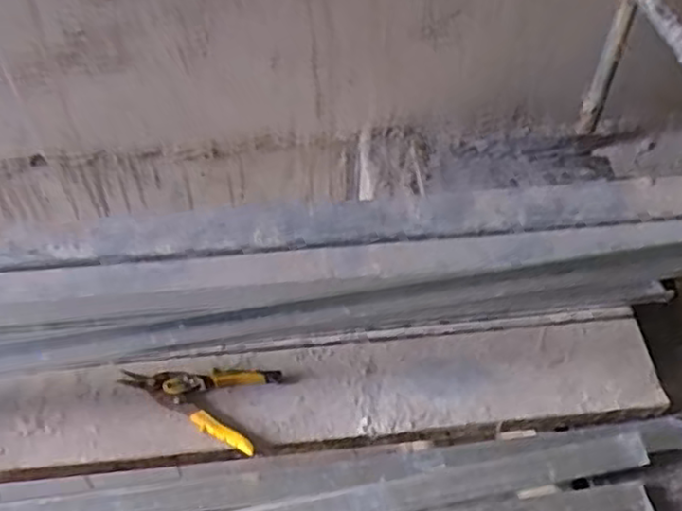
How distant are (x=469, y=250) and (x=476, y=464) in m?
0.417

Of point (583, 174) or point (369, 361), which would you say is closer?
point (369, 361)

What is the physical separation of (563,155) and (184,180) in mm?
1025

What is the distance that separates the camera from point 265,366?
1.088 m

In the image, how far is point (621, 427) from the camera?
106.4 centimetres

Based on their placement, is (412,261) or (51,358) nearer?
(51,358)

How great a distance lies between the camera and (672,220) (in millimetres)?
1288

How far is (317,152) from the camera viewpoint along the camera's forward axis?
195.6 cm

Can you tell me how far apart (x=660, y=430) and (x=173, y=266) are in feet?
2.701

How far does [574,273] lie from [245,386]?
19.95 inches

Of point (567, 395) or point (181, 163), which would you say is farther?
point (181, 163)

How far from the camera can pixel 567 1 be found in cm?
176.4

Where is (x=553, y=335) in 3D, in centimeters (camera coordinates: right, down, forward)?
(33.8, 12.7, 113.7)

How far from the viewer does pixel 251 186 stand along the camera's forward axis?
203.1cm

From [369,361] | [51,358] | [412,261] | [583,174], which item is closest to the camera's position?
[51,358]

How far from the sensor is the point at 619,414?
3.513 ft

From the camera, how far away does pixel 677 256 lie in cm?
103.0

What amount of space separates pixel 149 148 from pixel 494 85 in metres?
0.918

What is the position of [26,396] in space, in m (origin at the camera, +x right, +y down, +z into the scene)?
(-0.463, 0.207, 1.056)

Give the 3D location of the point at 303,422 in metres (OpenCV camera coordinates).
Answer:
(-0.055, 0.244, 1.044)

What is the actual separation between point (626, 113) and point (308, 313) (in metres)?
1.354

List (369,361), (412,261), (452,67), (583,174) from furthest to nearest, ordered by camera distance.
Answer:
(452,67), (583,174), (412,261), (369,361)

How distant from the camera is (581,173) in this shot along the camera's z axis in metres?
1.513
